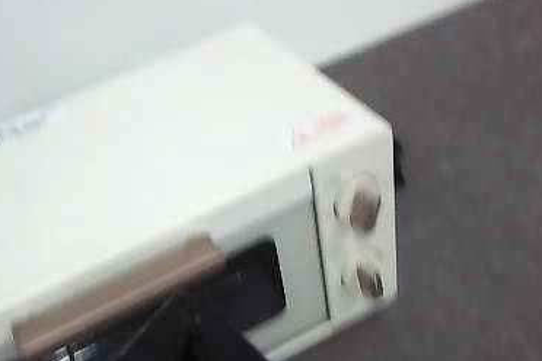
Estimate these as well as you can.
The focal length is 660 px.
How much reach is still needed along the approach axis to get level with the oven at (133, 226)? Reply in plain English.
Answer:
In the pointing direction, the distance still to close between the jaws and the oven at (133, 226) is 0.283 meters.
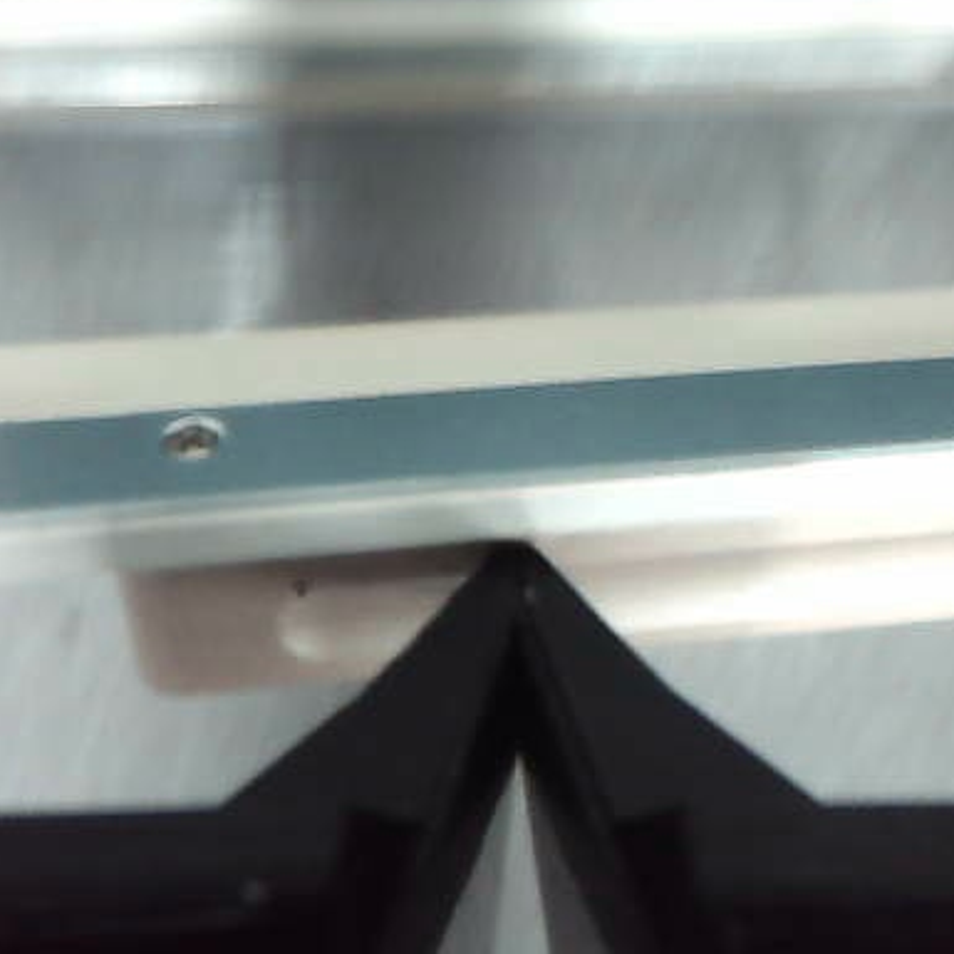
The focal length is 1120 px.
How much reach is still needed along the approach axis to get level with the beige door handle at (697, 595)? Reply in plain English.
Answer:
In the pointing direction, the distance still to close between the jaws and the beige door handle at (697, 595) is 0.028 meters.
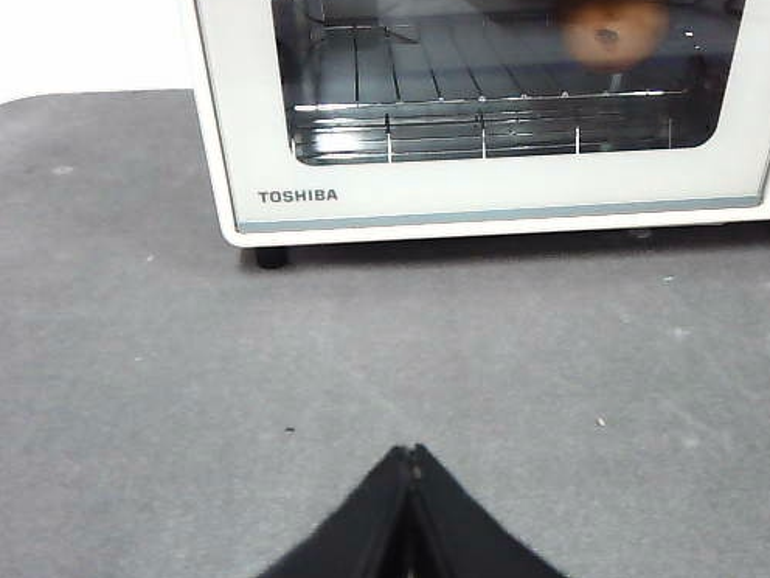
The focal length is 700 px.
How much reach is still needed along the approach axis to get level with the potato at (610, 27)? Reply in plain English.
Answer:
In the pointing direction, the distance still to close between the jaws and the potato at (610, 27) is 0.258 meters.
